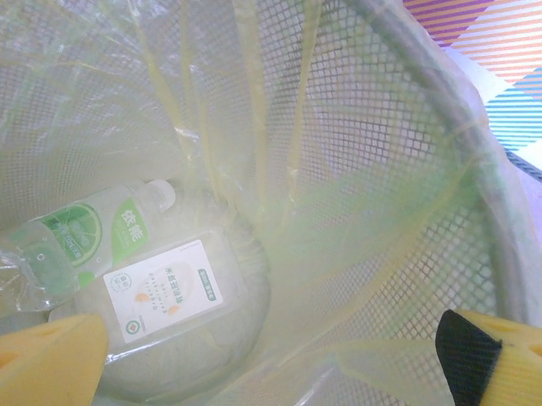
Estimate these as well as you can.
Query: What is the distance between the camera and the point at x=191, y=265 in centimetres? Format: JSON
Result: {"value_cm": 29.8}
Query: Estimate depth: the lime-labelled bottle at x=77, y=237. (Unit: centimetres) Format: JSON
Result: {"value_cm": 23.5}
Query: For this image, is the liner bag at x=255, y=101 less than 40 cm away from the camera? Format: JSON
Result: {"value": true}
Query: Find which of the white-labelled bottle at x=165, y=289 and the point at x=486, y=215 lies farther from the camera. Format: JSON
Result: {"value": "white-labelled bottle at x=165, y=289"}
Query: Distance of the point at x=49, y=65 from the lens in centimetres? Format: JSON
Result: {"value_cm": 16.9}
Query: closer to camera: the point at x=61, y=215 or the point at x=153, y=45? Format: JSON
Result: {"value": "point at x=153, y=45"}
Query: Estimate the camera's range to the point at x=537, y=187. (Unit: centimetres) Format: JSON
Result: {"value_cm": 45.6}
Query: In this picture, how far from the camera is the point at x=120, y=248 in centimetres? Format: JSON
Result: {"value_cm": 26.3}
